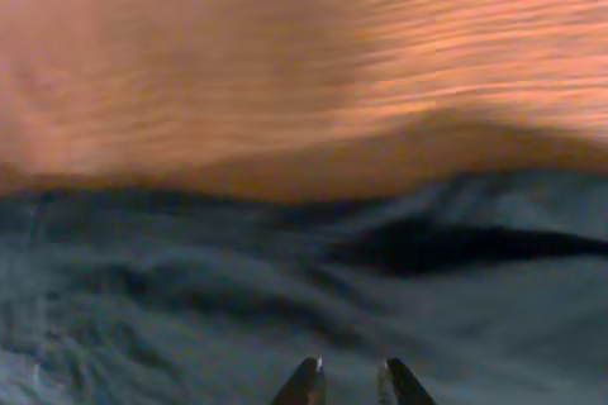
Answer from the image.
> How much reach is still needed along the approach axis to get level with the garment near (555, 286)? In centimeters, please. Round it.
7 centimeters.
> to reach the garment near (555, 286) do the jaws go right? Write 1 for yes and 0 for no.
1
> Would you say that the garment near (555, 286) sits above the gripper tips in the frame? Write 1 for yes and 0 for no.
1.
